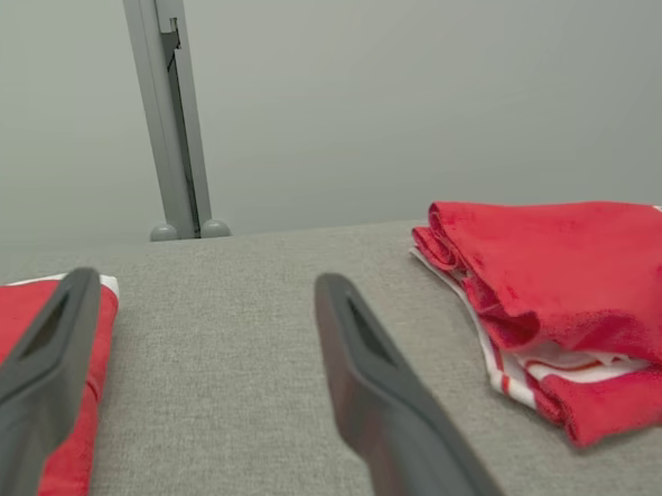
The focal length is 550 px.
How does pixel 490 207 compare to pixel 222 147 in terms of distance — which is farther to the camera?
pixel 222 147

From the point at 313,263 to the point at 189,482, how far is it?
190mm

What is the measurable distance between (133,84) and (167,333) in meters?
0.432

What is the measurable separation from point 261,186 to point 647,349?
51.4cm

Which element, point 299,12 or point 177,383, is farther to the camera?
point 299,12

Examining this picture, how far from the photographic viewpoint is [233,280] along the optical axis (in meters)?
0.359

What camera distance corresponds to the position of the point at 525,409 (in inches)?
10.15

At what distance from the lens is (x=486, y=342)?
29.3cm

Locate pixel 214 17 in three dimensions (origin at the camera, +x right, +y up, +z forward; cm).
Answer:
(-13.0, 26.1, 60.5)

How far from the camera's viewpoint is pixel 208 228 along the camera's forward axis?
72.1cm

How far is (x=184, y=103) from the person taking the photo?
0.648 m

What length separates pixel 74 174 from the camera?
2.184ft

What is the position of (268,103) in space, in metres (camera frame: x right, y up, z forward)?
(-0.076, 0.174, 0.657)

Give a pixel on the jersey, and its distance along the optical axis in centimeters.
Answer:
(643, 298), 27.1 centimeters

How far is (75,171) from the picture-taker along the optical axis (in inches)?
26.16

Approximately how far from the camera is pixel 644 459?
23.7 cm

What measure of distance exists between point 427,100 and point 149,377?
0.513 meters

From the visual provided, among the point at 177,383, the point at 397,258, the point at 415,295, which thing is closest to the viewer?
the point at 177,383
